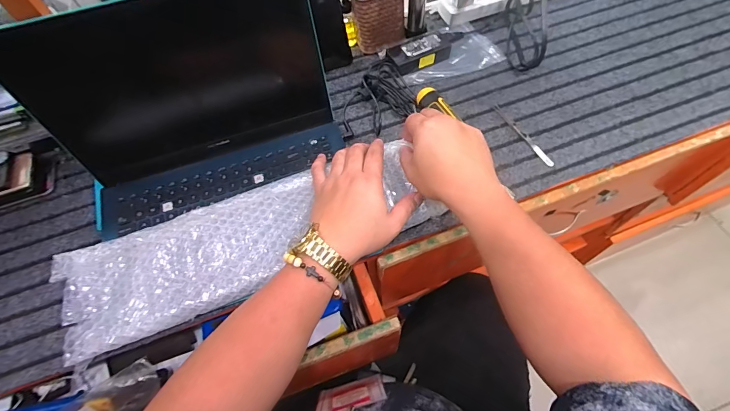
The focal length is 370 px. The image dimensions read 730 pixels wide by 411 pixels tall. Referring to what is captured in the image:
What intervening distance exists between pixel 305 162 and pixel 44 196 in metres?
0.44

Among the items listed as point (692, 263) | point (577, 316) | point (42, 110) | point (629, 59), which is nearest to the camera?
point (577, 316)

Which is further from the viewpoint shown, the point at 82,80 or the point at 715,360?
the point at 715,360

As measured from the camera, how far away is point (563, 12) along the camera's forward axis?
0.70 m

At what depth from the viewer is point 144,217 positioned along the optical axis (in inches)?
21.00

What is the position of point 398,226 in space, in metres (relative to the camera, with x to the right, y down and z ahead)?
(0.040, 0.025, 0.435)

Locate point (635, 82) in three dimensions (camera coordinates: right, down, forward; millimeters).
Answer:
(453, -207, 613)

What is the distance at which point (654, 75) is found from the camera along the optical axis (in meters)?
0.62

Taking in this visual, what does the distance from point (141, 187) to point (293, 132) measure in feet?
0.80

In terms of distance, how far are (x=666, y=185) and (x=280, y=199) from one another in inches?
29.53

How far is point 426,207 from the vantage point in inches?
18.85

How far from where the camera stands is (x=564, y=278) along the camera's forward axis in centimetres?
35.2

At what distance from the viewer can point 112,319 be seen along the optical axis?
17.08 inches

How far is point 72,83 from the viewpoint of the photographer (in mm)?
490

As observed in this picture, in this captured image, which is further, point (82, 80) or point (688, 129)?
point (688, 129)

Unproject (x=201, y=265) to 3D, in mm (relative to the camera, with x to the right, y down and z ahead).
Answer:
(-204, 74, 457)

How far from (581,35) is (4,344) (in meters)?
1.03

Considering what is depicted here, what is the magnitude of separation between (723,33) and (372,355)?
857 mm

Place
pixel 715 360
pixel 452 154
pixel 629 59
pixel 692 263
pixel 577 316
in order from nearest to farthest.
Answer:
pixel 577 316, pixel 452 154, pixel 629 59, pixel 715 360, pixel 692 263

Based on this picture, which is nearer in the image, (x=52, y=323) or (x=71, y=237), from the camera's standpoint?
(x=52, y=323)

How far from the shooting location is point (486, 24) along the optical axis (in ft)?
2.30

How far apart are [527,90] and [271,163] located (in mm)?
440

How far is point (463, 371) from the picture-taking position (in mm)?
600
